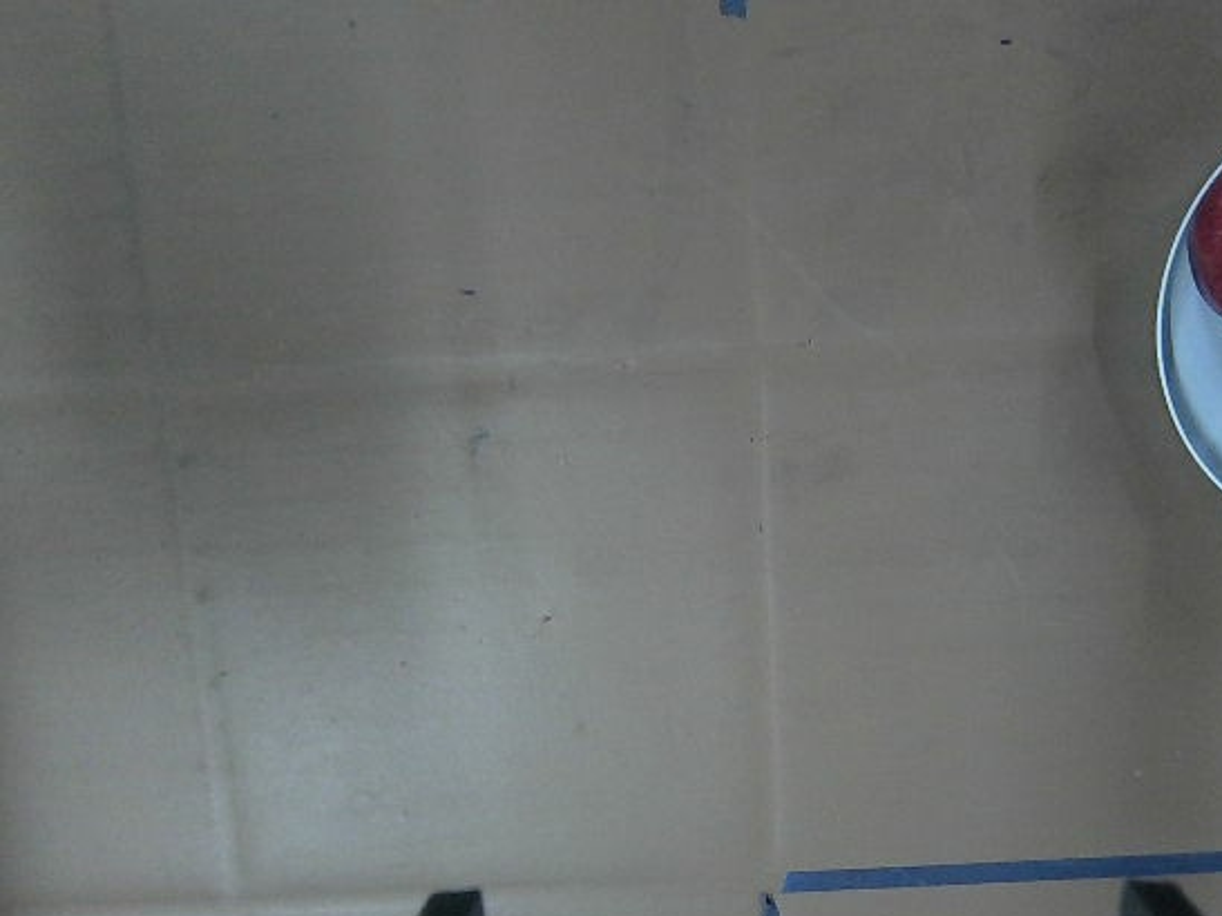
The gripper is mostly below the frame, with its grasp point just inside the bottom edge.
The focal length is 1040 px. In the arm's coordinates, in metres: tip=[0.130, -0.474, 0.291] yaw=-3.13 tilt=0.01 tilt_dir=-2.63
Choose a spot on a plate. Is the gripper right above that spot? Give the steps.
Plate: pixel (1216, 423)
Spot straight below the gripper: (747, 605)
Offset right in the picture ≈ 0.198 m
Offset up in the picture ≈ 0.075 m
Picture right, in the arm's axes = (cos(yaw), sin(yaw)) = (cos(-3.13), sin(-3.13)) = (-1.000, -0.012)
Picture up, in the arm's axes = (-sin(yaw), cos(yaw)) = (0.012, -1.000)
Move = offset right × picture right + offset up × picture up = 0.198 × (-1.000, -0.012) + 0.075 × (0.012, -1.000) = (-0.197, -0.077) m
Target = tip + move = (0.130, -0.474) + (-0.197, -0.077) = (-0.067, -0.551) m
Distance to move = √((-0.197)² + (-0.077)²) = 0.212 m
Lined up (within 0.02 m)? 0.212 ≥ 0.02, so no
